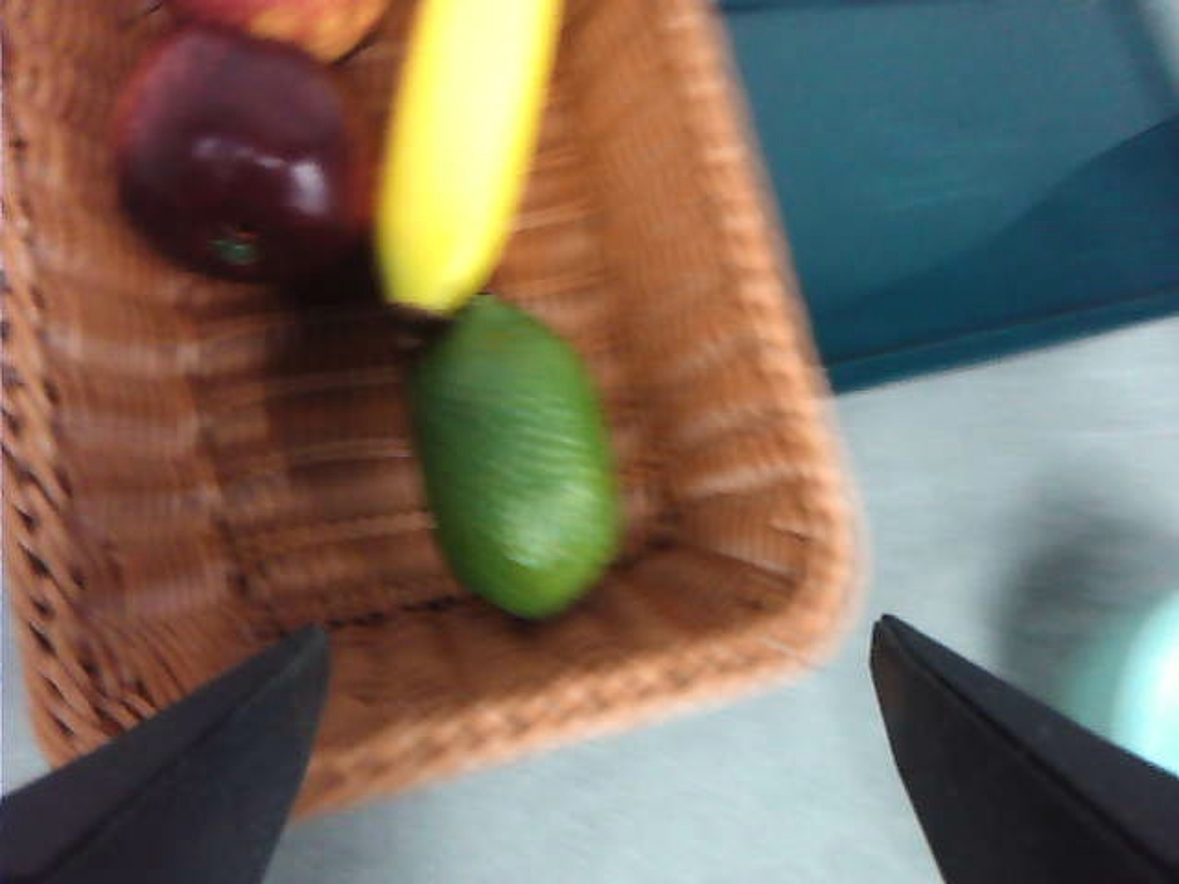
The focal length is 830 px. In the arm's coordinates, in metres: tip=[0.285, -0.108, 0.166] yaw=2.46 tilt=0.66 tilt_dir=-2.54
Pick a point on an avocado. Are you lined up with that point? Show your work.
Avocado: at (514, 459)
Going straight down, the gripper lands at: (528, 658)
Gap right in the picture ≈ -0.006 m
Gap up in the picture ≈ 0.048 m
Picture right, in the arm's axes = (cos(yaw), sin(yaw)) = (cos(2.46), sin(2.46)) = (-0.777, 0.630)
Picture up, in the arm's axes = (-sin(yaw), cos(yaw)) = (-0.630, -0.777)
Move = gap right × picture right + gap up × picture up = -0.006 × (-0.777, 0.630) + 0.048 × (-0.630, -0.777) = (-0.026, -0.041) m
New position = tip + move = (0.285, -0.108) + (-0.026, -0.041) = (0.259, -0.149) m
Distance to move = √((-0.026)² + (-0.041)²) = 0.049 m
Lined up (within 0.02 m)? 0.049 ≥ 0.02, so no
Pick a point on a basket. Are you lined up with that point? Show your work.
Basket: at (772, 459)
Going straight down, the gripper lands at: (528, 658)
Gap right in the picture ≈ 0.067 m
Gap up in the picture ≈ 0.053 m
Picture right, in the arm's axes = (cos(yaw), sin(yaw)) = (cos(2.46), sin(2.46)) = (-0.777, 0.630)
Picture up, in the arm's axes = (-sin(yaw), cos(yaw)) = (-0.630, -0.777)
Move = gap right × picture right + gap up × picture up = 0.067 × (-0.777, 0.630) + 0.053 × (-0.630, -0.777) = (-0.085, 0.001) m
New position = tip + move = (0.285, -0.108) + (-0.085, 0.001) = (0.200, -0.107) m
Distance to move = √((-0.085)² + 0.001²) = 0.085 m
Lined up (within 0.02 m)? 0.085 ≥ 0.02, so no
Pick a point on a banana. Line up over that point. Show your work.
Banana: at (459, 139)
Going straight down, the gripper lands at: (528, 658)
Gap right in the picture ≈ -0.023 m
Gap up in the picture ≈ 0.141 m
Picture right, in the arm's axes = (cos(yaw), sin(yaw)) = (cos(2.46), sin(2.46)) = (-0.777, 0.630)
Picture up, in the arm's axes = (-sin(yaw), cos(yaw)) = (-0.630, -0.777)
Move = gap right × picture right + gap up × picture up = -0.023 × (-0.777, 0.630) + 0.141 × (-0.630, -0.777) = (-0.071, -0.124) m
New position = tip + move = (0.285, -0.108) + (-0.071, -0.124) = (0.214, -0.232) m
Distance to move = √((-0.071)² + (-0.124)²) = 0.143 m
Lined up before the move (within 0.02 m)? 0.143 ≥ 0.02, so no
